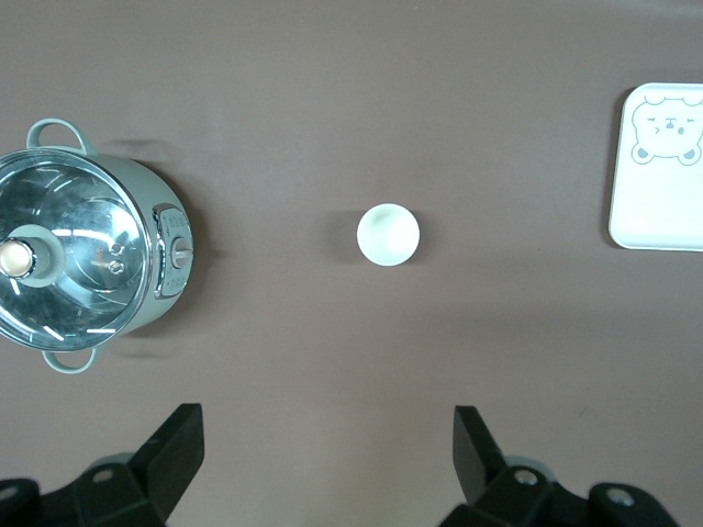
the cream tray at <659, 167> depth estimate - 22.8 in
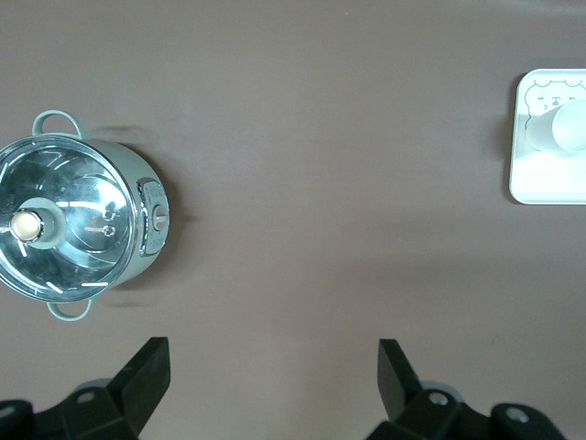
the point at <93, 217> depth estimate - 23.0 in
